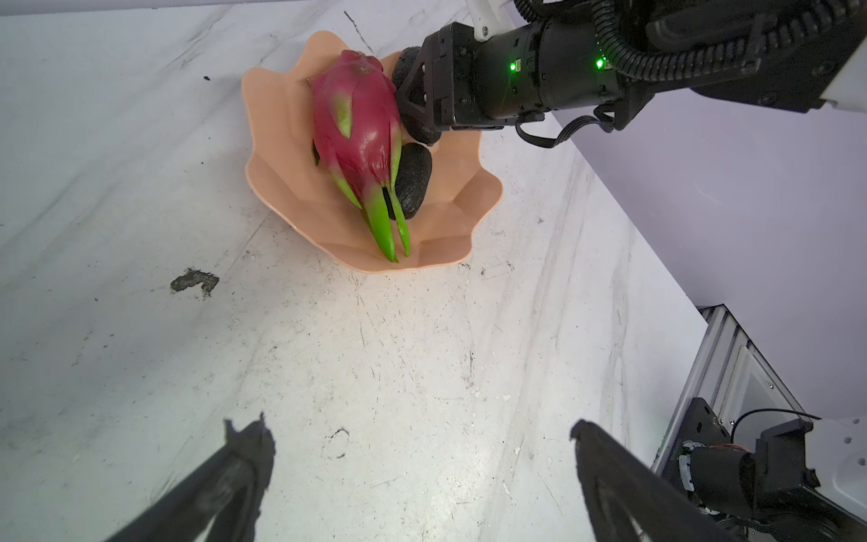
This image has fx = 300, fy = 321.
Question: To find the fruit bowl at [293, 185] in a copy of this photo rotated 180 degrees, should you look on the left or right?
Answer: Right

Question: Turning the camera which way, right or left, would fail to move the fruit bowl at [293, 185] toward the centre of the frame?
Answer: Right

